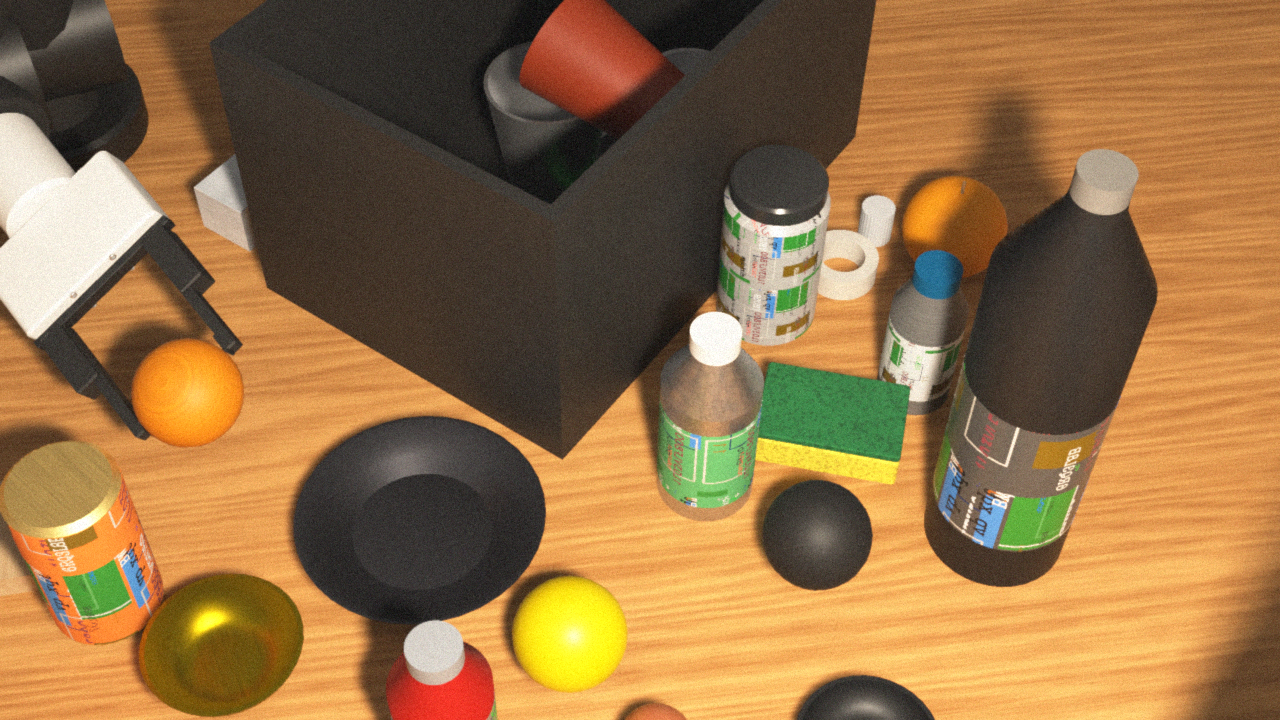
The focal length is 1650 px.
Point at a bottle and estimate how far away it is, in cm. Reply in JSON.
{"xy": [926, 331], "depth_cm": 103.9}
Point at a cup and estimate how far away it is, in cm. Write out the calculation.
Position in the image: (597, 66)
Endpoints: (559, 107), (633, 27)
Span in the image = √((633 − 559)² + (107 − 27)²) = 109 px
Physical span ≈ 7.3 cm
Depth = focal length × physical span / span in the image = 1650 × 7.3 / 109 = 110.5 cm
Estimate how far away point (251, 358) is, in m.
1.126
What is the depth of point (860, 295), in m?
1.169
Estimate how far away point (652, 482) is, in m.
1.064
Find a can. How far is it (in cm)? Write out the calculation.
Position in the image: (82, 541)
Endpoints: (29, 569), (137, 515)
Span in the image = √((137 − 29)² + (569 − 515)²) = 121 px
Physical span ≈ 6.4 cm
Depth = focal length × physical span / span in the image = 1650 × 6.4 / 121 = 87.3 cm
